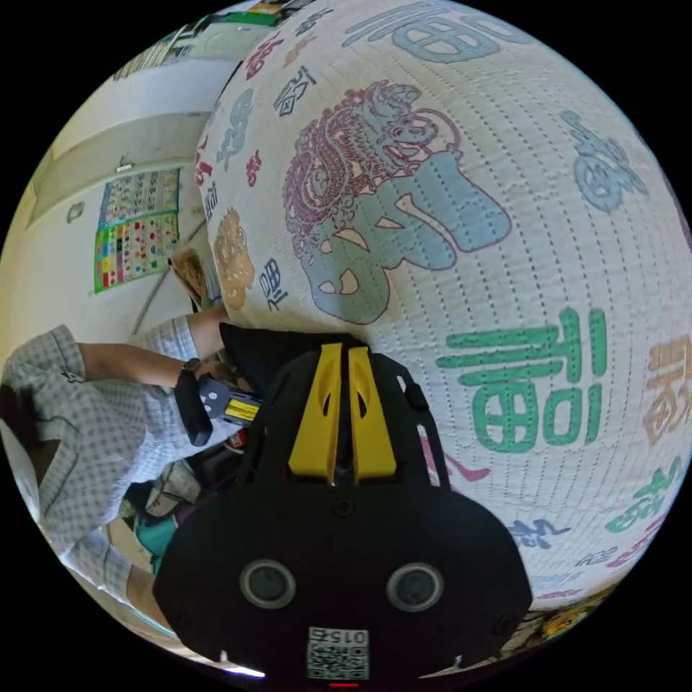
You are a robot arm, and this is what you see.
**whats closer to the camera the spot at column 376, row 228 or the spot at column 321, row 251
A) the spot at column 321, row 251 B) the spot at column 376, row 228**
B

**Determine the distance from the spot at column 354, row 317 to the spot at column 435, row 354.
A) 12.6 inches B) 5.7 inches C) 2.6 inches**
C

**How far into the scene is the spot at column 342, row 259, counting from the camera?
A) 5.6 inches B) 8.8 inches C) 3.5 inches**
A

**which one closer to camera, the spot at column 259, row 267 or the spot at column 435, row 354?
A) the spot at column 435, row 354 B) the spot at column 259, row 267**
A

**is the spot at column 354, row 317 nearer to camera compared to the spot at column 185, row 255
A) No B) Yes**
B

